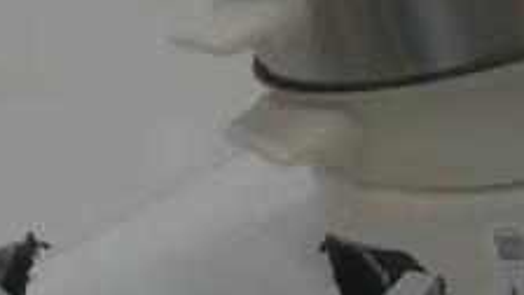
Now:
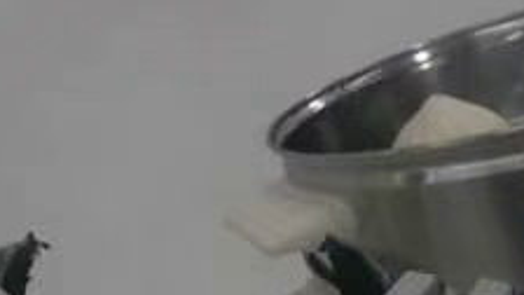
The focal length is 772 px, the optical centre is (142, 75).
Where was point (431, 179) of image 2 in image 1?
out of view
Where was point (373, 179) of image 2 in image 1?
out of view
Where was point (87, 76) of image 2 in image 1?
out of view
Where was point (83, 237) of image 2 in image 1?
[34, 101]
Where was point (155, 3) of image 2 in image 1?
out of view
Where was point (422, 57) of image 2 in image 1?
out of view
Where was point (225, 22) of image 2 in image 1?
out of view
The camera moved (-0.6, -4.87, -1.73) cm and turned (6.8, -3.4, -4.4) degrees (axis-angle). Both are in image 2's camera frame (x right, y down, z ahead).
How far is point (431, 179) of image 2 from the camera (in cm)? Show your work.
Same point in image 1: out of view, so can't triangulate
Depth ≈ 32.8 cm
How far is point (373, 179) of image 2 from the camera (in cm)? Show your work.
Same point in image 1: out of view, so can't triangulate
Depth ≈ 34.9 cm
